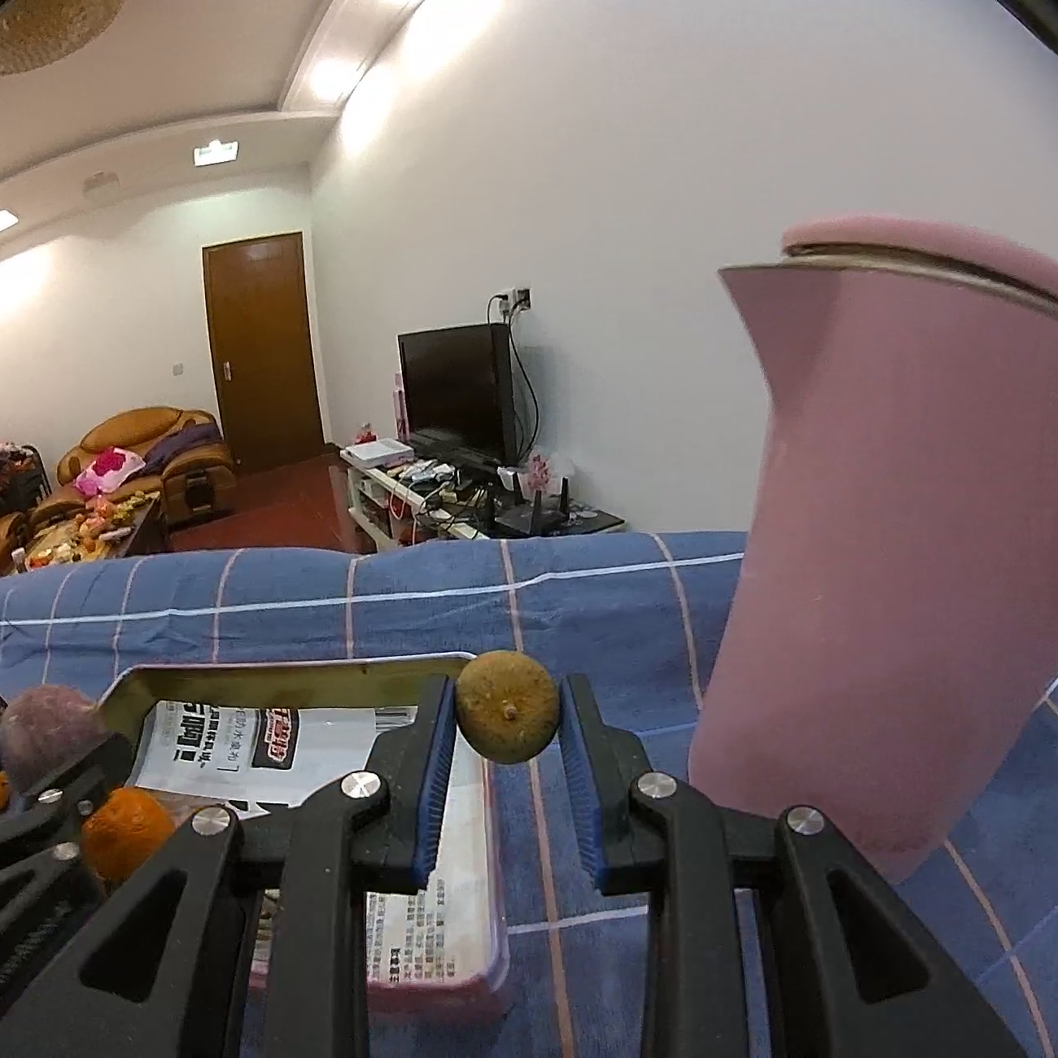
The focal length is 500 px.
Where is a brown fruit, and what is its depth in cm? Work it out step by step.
Location: (507, 699)
Edge pixels: (507, 651), (507, 763)
Size in pixels = 763 - 651 = 112 px
Actual size ≈ 2.6 cm
Depth = focal length · actual size / size in pixels = 500 · 2.6 / 112 = 11.6 cm
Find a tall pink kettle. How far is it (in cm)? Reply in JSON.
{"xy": [873, 626], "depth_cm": 9.8}
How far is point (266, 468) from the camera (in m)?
3.994
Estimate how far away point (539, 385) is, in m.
1.521
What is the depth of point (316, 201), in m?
3.172
